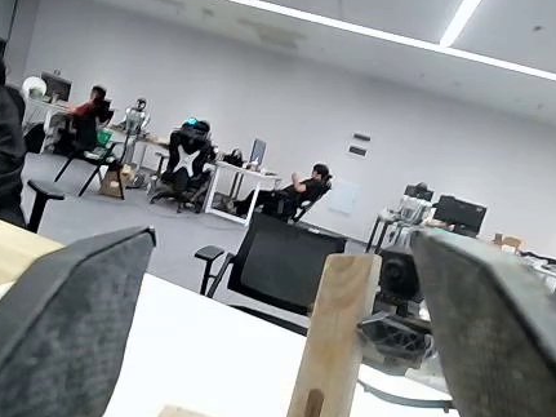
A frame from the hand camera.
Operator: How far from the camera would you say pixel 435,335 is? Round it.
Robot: 9cm
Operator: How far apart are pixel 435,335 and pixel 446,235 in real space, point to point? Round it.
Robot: 2cm
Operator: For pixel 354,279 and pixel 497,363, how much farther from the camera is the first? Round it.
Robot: 20cm
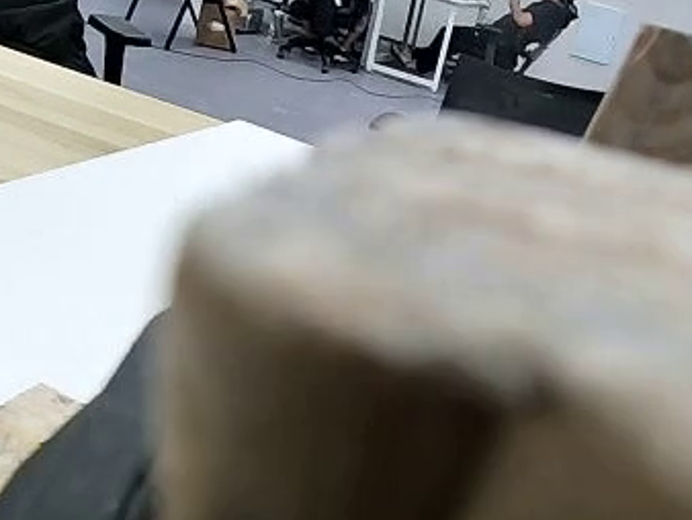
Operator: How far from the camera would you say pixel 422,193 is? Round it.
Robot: 6cm
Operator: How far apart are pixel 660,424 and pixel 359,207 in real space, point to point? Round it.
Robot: 3cm
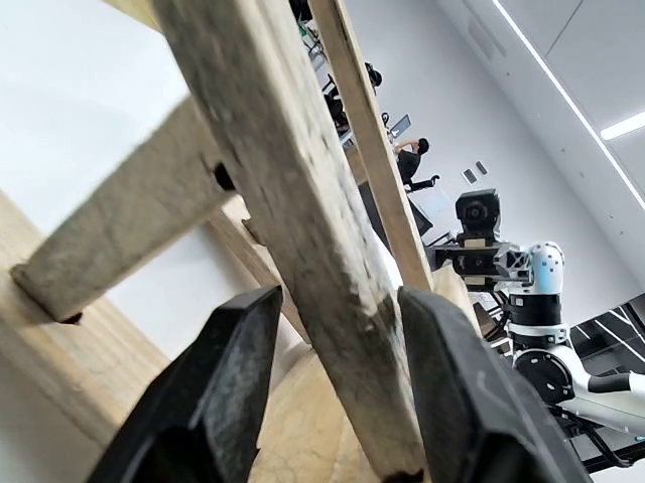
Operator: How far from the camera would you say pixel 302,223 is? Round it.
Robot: 7cm
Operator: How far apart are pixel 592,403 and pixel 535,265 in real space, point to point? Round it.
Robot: 17cm
